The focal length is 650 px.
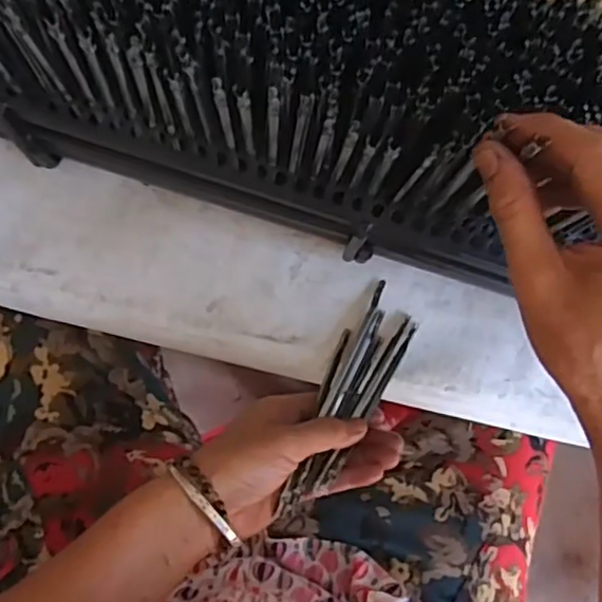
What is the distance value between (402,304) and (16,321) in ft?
0.956

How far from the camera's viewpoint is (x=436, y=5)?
0.312m

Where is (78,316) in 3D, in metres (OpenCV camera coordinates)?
(-0.143, 0.013, 0.431)

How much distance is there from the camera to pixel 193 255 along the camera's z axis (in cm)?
44.2

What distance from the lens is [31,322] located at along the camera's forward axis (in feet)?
1.651

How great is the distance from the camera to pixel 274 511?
38.4 centimetres

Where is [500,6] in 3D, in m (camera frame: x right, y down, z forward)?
(0.095, -0.135, 0.315)

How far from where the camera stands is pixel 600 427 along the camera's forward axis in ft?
0.876

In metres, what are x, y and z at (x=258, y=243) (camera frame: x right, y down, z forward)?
(-0.027, -0.036, 0.448)

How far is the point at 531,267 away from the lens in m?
0.258

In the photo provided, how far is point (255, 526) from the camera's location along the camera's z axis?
1.232 ft

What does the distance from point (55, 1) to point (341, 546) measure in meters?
0.392

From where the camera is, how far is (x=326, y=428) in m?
0.386

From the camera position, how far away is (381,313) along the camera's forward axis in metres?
0.447

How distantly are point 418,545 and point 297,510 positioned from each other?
0.313ft

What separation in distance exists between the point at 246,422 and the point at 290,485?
0.050 metres
